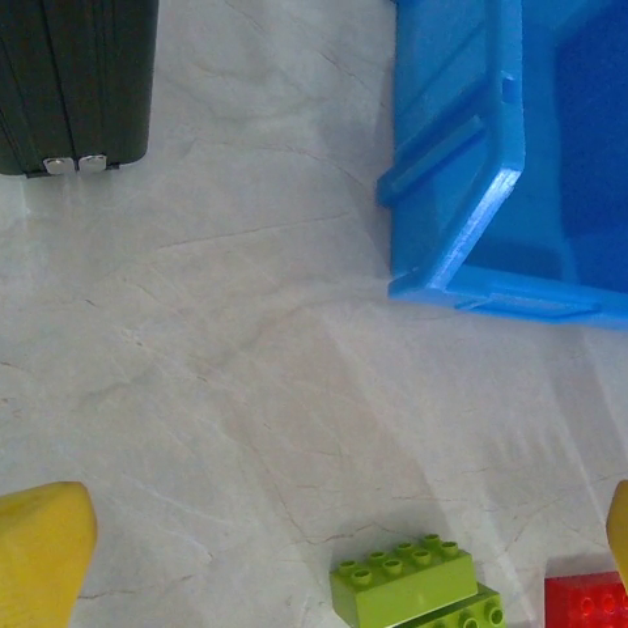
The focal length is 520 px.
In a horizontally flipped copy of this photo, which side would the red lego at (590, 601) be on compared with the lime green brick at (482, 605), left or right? Left
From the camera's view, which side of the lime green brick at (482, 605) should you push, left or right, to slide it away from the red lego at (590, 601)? Right
